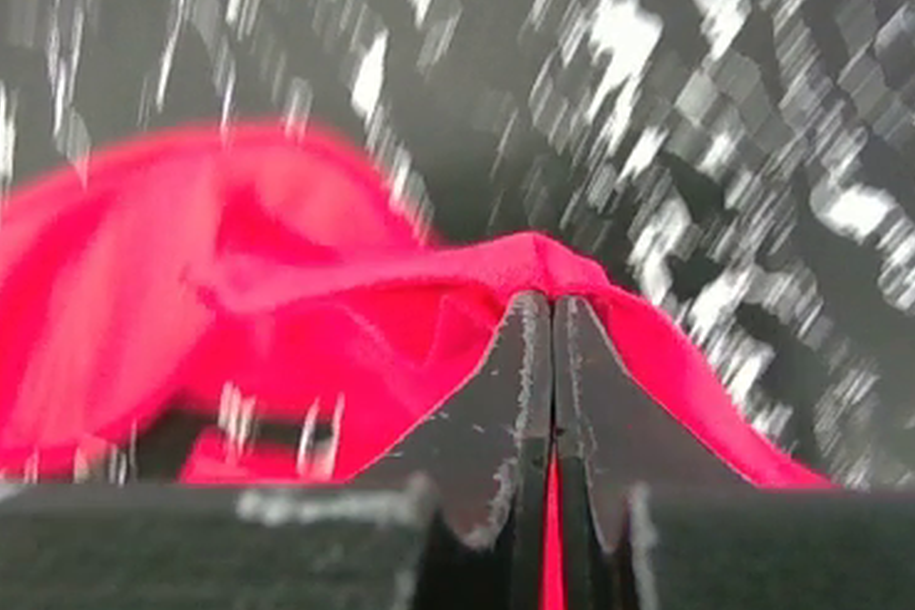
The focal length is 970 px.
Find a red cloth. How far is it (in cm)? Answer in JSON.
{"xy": [174, 271], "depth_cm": 40.3}
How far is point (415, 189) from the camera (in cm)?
45.5
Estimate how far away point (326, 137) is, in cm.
46.4
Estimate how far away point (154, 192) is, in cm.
41.8
